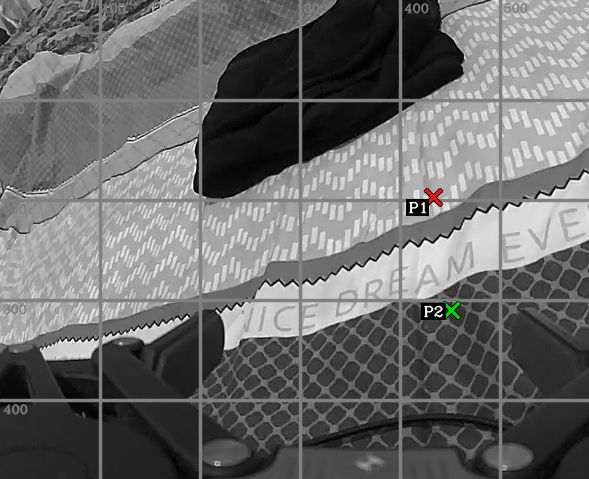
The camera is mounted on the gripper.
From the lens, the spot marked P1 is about 312 millimetres away.
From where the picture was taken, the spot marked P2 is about 252 millimetres away.
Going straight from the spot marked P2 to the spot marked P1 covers 91 millimetres.
